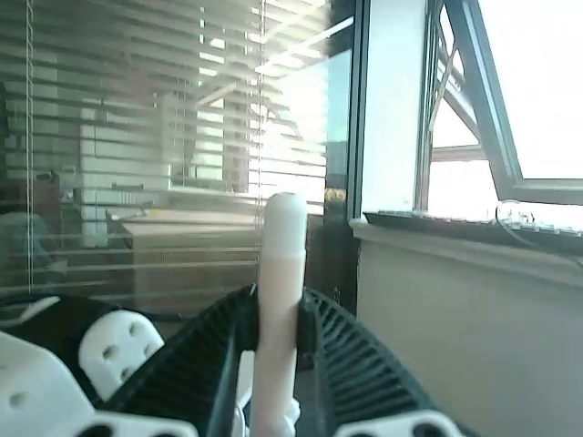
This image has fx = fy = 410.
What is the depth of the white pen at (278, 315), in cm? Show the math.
Physical span ≈ 1.1 cm
Opposite edges: (259, 314), (297, 316)
Span in the image = √((297 − 259)² + (316 − 314)²) = 38 px
Distance from the camera = focal length × physical span / span in the image = 410 × 1.1 / 38 = 11.9 cm
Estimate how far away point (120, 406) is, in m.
0.08
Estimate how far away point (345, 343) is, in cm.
10.0
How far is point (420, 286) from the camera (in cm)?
63.5
